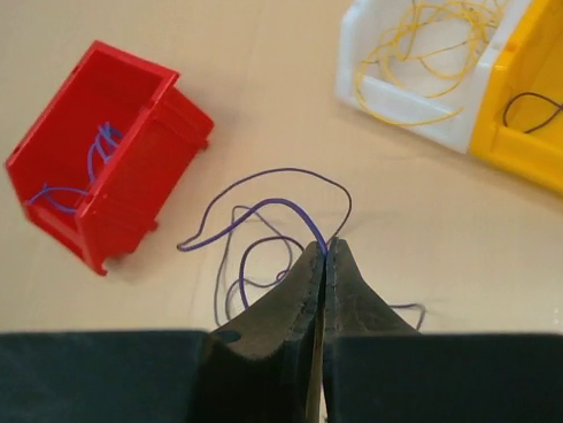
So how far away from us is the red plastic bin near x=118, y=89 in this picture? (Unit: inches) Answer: Looks like 17.7 inches.
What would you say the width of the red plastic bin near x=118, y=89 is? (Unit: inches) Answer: Probably around 5.2 inches.
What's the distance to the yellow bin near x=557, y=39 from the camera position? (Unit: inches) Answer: The camera is 14.1 inches from the yellow bin near x=557, y=39.
